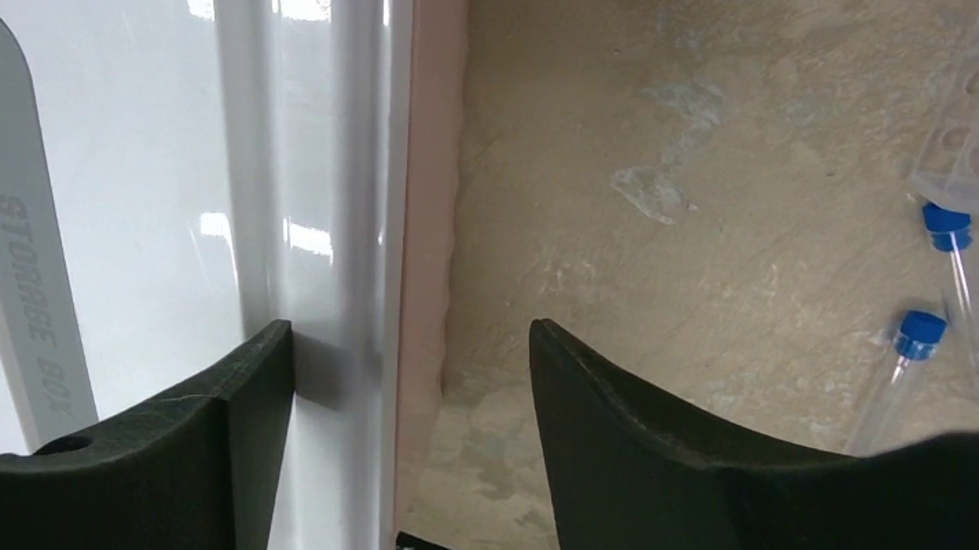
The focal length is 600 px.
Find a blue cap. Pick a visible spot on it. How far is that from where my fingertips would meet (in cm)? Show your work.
Where the fingertips would meet: pixel (413, 329), depth ~ 15.0 cm
Blue cap: pixel (920, 330), depth ~ 23.1 cm
Forward = object depth - fingertip depth = 23.1 - 15.0 = 8.1 cm
Right of the fingertips ~ 19.8 cm
Down from the fingertips ~ 0.9 cm
Distance = sqrt(forward**2 + right**2 + down**2) = sqrt(8.1**2 + 19.8**2 + 0.9**2) = 21.4 cm
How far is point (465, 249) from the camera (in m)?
0.293
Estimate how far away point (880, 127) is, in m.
0.216
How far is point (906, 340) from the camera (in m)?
0.234
